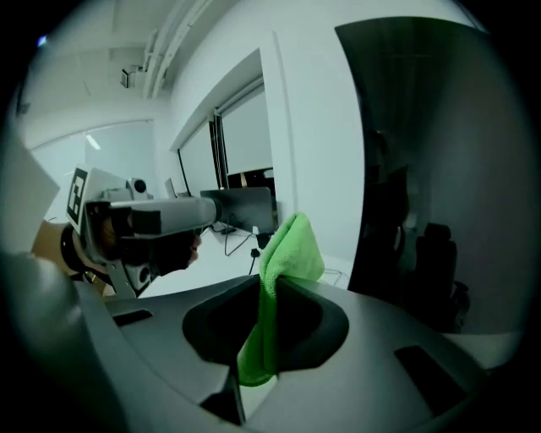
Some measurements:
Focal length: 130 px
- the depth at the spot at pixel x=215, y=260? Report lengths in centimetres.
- 50.3cm.
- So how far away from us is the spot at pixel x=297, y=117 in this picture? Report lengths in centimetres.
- 44.5cm.
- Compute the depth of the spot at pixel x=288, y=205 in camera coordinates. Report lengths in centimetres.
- 57.2cm.
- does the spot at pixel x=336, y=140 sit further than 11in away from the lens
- Yes.
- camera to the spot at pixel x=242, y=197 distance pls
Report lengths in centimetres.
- 64.1cm.
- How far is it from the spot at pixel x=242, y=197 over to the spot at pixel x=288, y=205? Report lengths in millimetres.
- 241mm.
